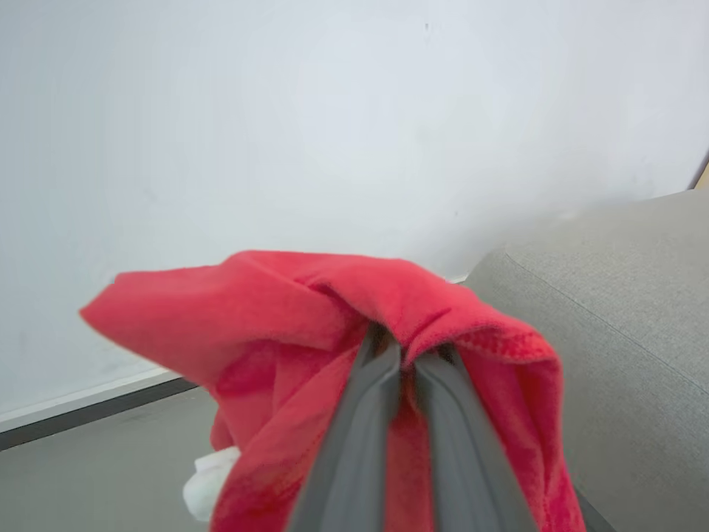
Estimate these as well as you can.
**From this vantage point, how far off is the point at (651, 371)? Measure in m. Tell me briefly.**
Looking through the camera, the point at (651, 371) is about 0.355 m away.

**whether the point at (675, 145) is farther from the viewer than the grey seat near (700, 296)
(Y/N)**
Y

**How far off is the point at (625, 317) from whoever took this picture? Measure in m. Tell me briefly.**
The distance between the lens and the point at (625, 317) is 0.397 m.

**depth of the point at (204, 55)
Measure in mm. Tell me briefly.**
In this image, the depth of the point at (204, 55) is roughly 457 mm.

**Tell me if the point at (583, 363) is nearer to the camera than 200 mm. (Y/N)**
N

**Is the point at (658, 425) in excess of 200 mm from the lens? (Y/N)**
Y

